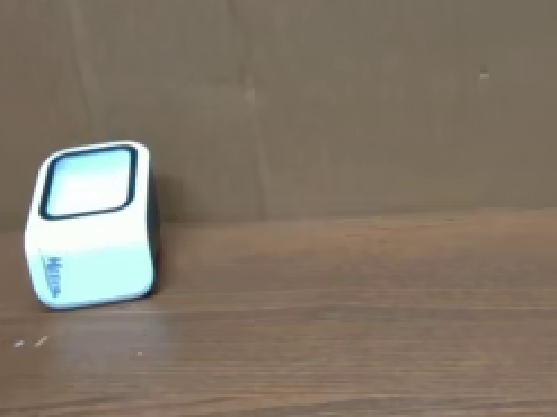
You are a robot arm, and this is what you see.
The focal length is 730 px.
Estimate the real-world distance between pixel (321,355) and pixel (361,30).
26.9 cm
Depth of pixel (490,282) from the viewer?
50.2 cm
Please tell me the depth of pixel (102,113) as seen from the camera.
66.1 cm
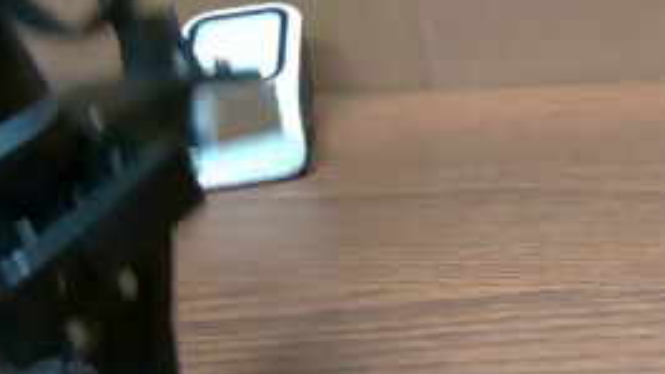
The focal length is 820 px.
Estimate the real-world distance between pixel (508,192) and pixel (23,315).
32.2 cm
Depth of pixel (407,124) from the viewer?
60.7 cm
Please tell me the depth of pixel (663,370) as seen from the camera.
33.9 cm
